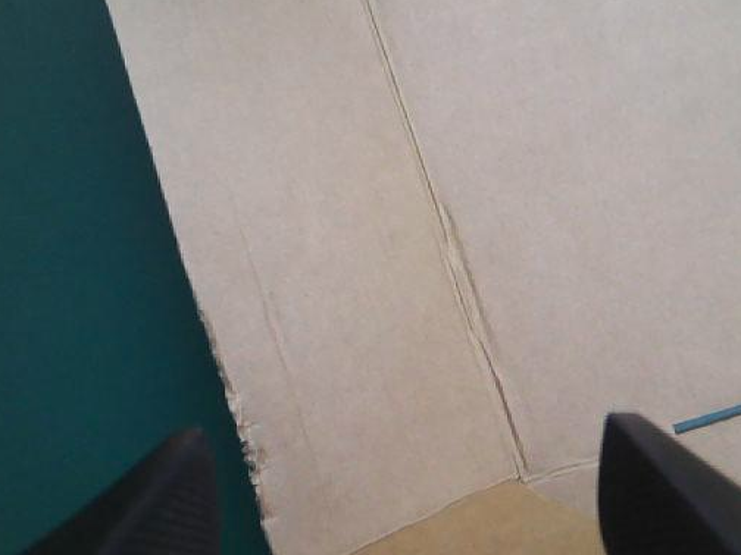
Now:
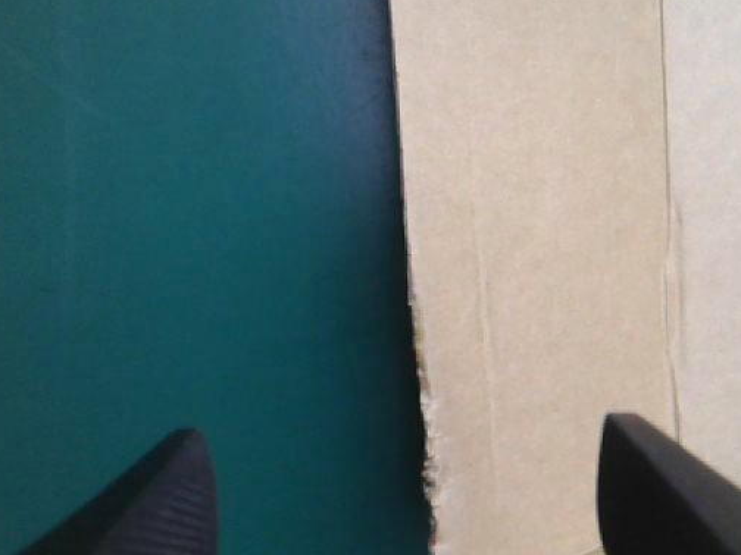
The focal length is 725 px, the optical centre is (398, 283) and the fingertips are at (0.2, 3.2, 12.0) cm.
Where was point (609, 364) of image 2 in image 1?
[412, 345]
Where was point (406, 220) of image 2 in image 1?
[180, 253]
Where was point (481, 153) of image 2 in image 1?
[241, 194]
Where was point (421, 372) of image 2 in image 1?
[221, 373]
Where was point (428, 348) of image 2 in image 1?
[223, 353]
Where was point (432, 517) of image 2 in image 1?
[256, 494]
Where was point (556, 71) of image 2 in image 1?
[298, 123]
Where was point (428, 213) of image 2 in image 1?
[200, 245]
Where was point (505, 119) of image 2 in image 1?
[258, 166]
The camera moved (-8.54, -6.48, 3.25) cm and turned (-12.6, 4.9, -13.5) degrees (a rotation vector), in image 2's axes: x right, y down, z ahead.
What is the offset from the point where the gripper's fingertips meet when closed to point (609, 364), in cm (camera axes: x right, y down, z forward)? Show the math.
Match in image 1: (412, 345)
Lens distortion: small
Corrected for the turn = (412, 345) rotated by (12.6, -4.9, 13.5) degrees = (354, 180)
Shift in x = 354 - 609 = -255 px
Pixels from centre = 354 - 398 = -44 px
Depth = (focal length * move right - pixels from centre * move ahead) / shift = (725 * (-8.54) - (-44) * 3.25) / (-255) = (-6191.5 - (-143)) / (-255) = -6048.5 / (-255) = 23.7 cm
Right of the camera = (x - centre x) * depth / focal length = (609 - 398) * 23.7 / 725 = 6.9 cm
Down from the camera = (y - centre y) * depth / focal length = (364 - 283) * 23.7 / 725 = 2.6 cm
Offset = (right, down, depth) - fingertips = (6.9, 2.6, 23.7) - (0.2, 3.2, 12.0) = (6.7, -0.6, 11.7) cm
Between the fingers? no
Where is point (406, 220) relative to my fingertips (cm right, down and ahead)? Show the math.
Match in image 1: (180, 253)
Lens distortion: small
Corrected for the turn = (180, 253) rotated by (12.6, -4.9, 13.5) degrees = (133, 25)
Shift in x = 133 - 406 = -273 px
Pixels from centre = 133 - 398 = -265 px
Depth = (focal length * move right - pixels from centre * move ahead) / shift = (725 * (-8.54) - (-265) * 3.25) / (-273) = (-6191.5 - (-861.25)) / (-273) = -5330.25 / (-273) = 19.5 cm
Right of the camera = (x - centre x) * depth / focal length = (406 - 398) * 19.5 / 725 = 0.2 cm
Down from the camera = (y - centre y) * depth / focal length = (220 - 283) * 19.5 / 725 = -1.7 cm
Offset = (right, down, depth) - fingertips = (0.2, -1.7, 19.5) - (0.2, 3.2, 12.0) = (0.0, -4.9, 7.5) cm
Between the fingers? no
